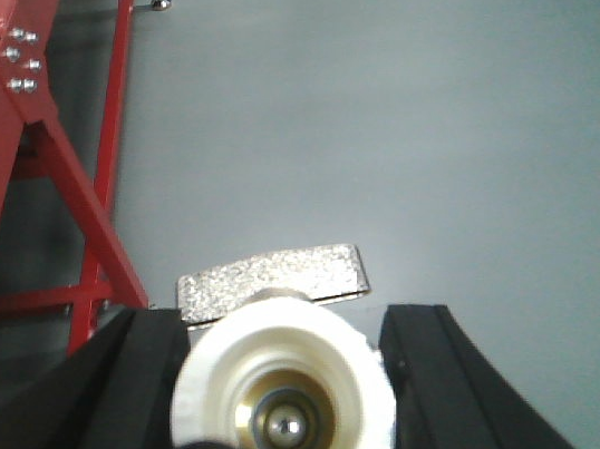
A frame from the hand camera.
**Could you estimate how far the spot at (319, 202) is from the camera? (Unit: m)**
It's roughly 1.477 m from the lens.

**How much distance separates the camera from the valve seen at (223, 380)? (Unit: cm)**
It's about 17.8 cm away.

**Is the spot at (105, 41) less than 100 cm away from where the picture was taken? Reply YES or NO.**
NO.

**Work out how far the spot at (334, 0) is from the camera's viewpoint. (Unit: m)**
It's about 2.050 m away.

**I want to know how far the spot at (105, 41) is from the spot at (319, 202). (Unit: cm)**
The distance is about 109.8 cm.

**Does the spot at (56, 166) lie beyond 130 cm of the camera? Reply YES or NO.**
NO.

